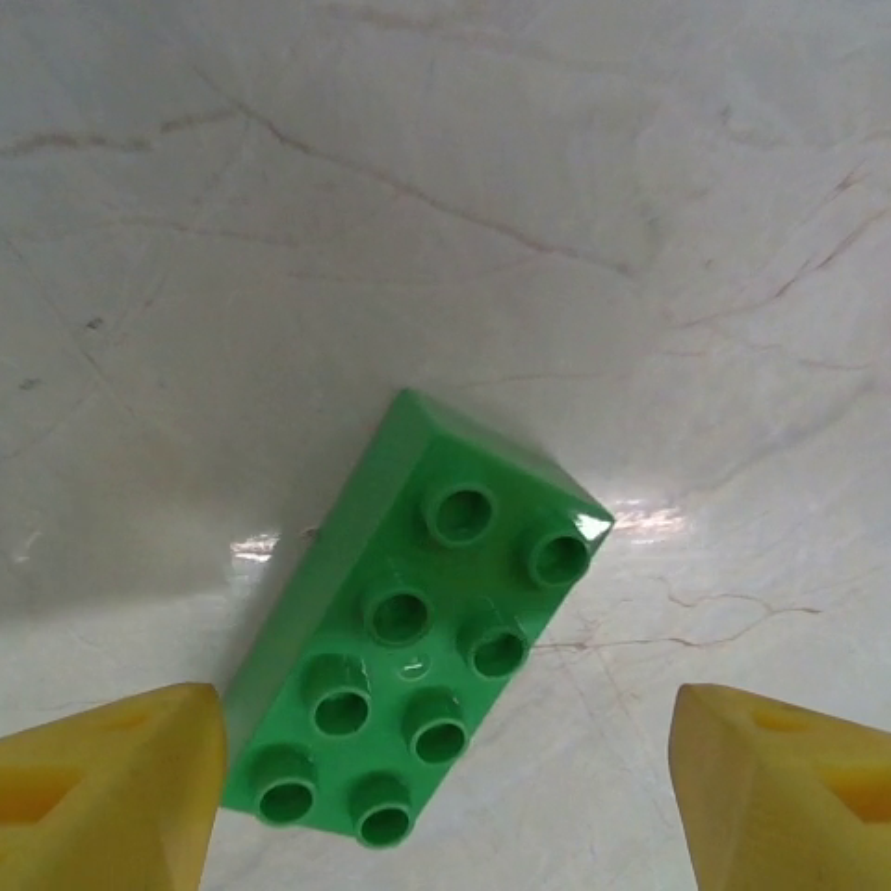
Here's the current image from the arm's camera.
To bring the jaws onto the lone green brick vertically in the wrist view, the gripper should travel 9 millimetres up.
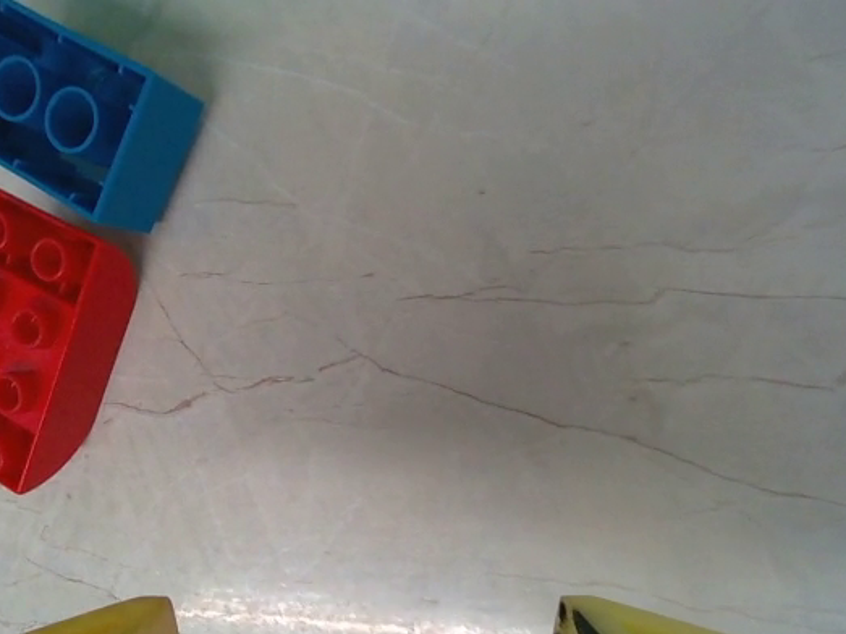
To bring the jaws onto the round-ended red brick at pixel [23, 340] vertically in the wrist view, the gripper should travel 21 millimetres up.
